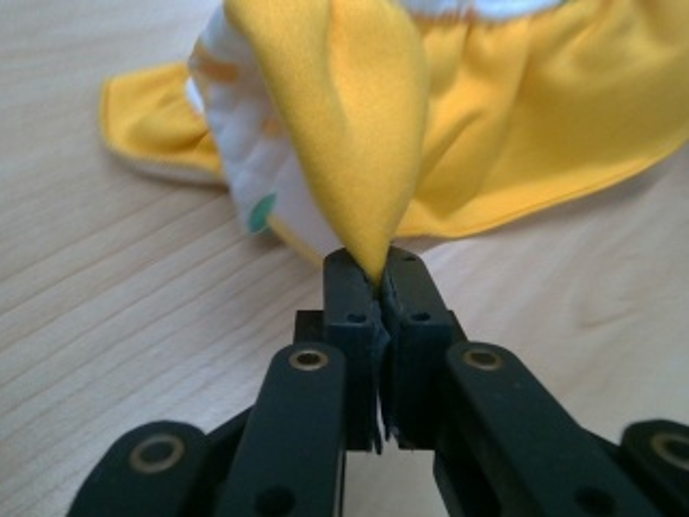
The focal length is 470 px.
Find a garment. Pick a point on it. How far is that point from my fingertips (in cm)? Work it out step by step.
Where the fingertips would meet: pixel (361, 289), depth ≈ 11.4 cm
Garment: pixel (386, 119), depth ≈ 9.8 cm
Forward = object depth − fingertip depth = 9.8 − 11.4 = -1.6 cm
Right of the fingertips ≈ 0.4 cm
Down from the fingertips ≈ -3.7 cm
Straight-line distance = √(forward² + right² + down²) = √((-1.6)² + 0.4² + (-3.7)²) = 4.1 cm
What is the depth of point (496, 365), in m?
0.07
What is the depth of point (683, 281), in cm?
18.3
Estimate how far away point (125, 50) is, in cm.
20.1
